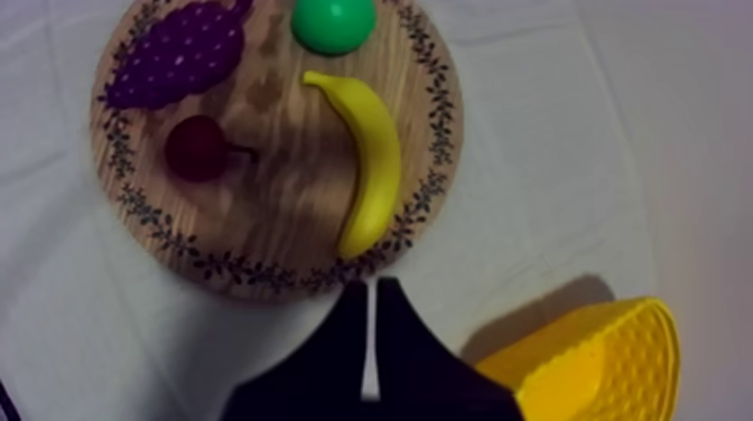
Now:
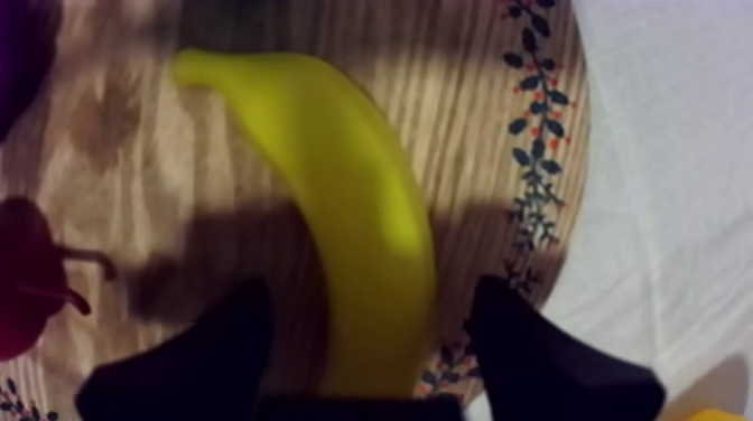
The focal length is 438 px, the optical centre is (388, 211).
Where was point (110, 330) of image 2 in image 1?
[245, 188]
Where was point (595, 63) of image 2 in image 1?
[468, 95]
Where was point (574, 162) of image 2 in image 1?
[457, 130]
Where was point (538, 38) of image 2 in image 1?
[440, 81]
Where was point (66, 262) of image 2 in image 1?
[231, 153]
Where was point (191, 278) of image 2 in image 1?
[295, 164]
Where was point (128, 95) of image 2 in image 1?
[276, 85]
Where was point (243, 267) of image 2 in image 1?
[319, 161]
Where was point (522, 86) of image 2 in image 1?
[434, 100]
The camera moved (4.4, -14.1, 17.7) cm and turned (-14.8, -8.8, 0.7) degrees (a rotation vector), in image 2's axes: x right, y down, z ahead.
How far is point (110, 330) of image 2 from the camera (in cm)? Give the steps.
Same point in image 1: (245, 188)
Lens distortion: too large to triangulate
Estimated depth ≈ 13.2 cm
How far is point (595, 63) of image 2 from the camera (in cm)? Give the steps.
Same point in image 1: (468, 95)
Lens distortion: too large to triangulate
Estimated depth ≈ 15.0 cm
